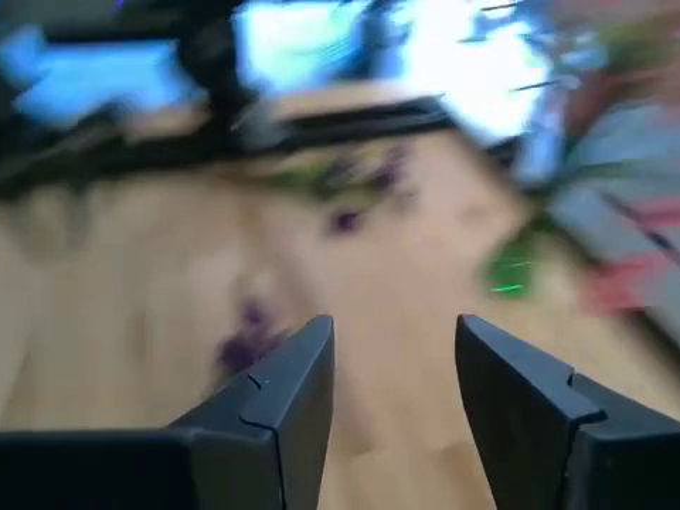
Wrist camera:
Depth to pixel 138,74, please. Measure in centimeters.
Looks like 85.7 cm.
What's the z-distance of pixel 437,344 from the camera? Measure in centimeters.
That's 48.0 cm.
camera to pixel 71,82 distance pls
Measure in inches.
I'd estimate 32.4 in.
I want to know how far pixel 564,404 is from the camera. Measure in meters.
Estimated at 0.063 m.
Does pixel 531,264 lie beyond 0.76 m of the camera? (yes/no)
No
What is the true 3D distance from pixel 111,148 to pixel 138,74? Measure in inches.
roughly 10.8 in
